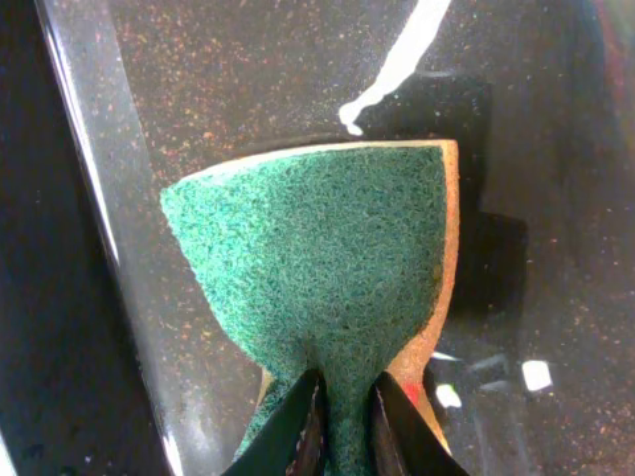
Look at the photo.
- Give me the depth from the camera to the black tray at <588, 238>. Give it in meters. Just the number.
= 0.096
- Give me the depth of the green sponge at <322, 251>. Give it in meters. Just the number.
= 0.083
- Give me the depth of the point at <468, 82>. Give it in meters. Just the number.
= 0.094
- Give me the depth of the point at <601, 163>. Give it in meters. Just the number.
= 0.092
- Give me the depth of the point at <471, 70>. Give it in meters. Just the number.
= 0.093
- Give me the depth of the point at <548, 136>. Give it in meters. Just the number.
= 0.093
